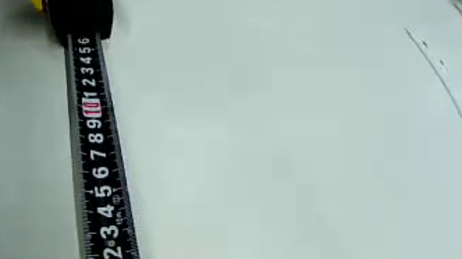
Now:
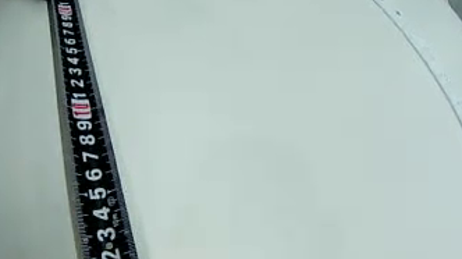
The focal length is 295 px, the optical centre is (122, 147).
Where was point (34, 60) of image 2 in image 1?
[48, 133]
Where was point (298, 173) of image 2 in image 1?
out of view
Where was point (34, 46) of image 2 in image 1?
[48, 112]
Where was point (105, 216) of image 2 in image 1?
moved
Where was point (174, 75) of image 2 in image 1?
[219, 169]
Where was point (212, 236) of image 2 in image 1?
out of view
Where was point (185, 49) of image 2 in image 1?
[233, 129]
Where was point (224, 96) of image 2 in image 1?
[275, 198]
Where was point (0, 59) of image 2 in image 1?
[7, 125]
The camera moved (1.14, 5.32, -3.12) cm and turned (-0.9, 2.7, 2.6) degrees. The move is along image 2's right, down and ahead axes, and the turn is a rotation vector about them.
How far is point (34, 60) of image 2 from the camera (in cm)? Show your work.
Match in image 1: (48, 133)
Lens distortion: too large to triangulate
Estimated depth ≈ 19.5 cm
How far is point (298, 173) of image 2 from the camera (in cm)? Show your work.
Match in image 1: out of view, so can't triangulate
Estimated depth ≈ 15.0 cm
